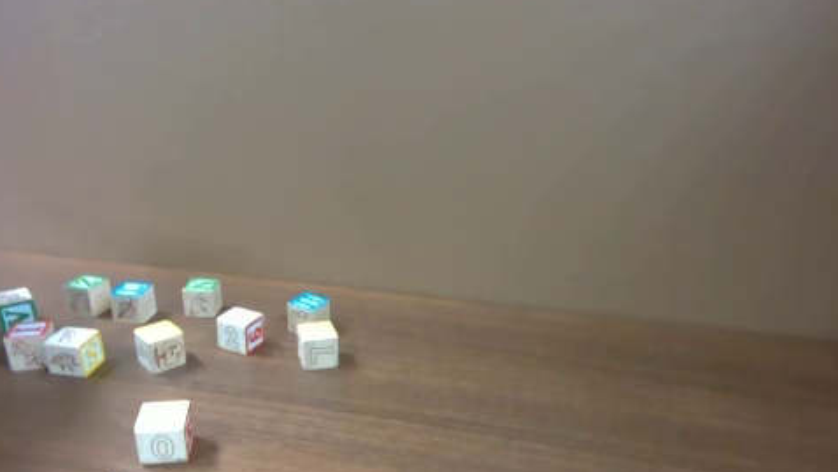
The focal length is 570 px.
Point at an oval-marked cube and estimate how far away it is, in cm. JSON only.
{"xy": [72, 351], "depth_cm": 44.6}
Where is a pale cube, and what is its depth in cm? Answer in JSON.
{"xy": [162, 427], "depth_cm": 35.9}
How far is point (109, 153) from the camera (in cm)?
62.8
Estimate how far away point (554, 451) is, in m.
0.403
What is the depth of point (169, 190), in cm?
63.8
